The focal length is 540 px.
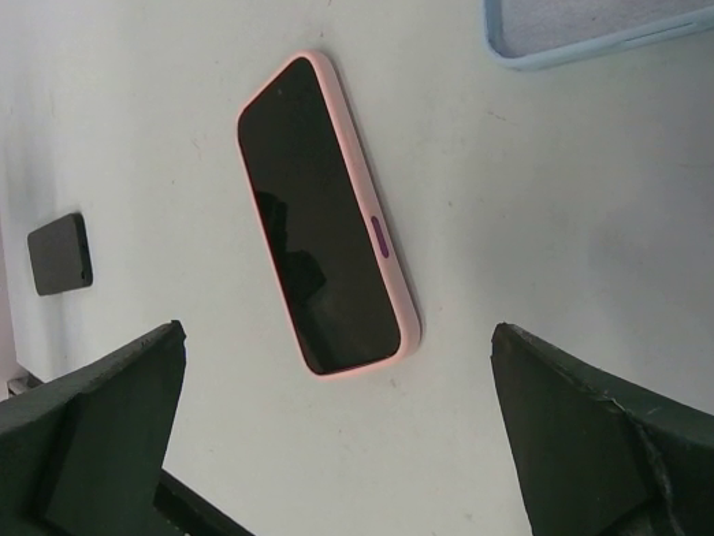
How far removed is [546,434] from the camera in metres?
0.110

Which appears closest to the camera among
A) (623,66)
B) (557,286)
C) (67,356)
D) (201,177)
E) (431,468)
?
(623,66)

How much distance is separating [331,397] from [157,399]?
159 mm

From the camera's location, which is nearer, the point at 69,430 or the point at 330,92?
the point at 69,430

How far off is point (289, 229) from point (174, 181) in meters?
0.140

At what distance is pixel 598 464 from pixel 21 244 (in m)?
0.715

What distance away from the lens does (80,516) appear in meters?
0.088

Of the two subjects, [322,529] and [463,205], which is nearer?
[463,205]

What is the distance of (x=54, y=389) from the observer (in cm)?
9.4

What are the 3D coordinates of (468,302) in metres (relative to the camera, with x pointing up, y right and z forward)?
(-0.014, 0.044, 0.213)

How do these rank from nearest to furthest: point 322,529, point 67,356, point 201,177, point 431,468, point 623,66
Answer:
point 623,66, point 431,468, point 322,529, point 201,177, point 67,356

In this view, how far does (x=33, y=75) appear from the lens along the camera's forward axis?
54.2 cm

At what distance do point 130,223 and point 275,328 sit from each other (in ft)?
0.625

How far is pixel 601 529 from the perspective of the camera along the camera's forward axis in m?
0.088

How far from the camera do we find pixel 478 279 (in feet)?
0.685

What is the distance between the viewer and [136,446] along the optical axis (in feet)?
0.368

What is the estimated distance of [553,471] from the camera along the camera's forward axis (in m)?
0.107

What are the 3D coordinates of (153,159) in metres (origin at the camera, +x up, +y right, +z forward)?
(0.078, -0.146, 0.381)

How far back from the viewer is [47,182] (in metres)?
0.546

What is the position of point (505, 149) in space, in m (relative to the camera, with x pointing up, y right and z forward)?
(0.043, 0.054, 0.195)

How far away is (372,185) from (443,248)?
0.148 ft

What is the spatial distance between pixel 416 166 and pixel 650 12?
9.5cm

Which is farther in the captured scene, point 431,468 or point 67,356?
point 67,356
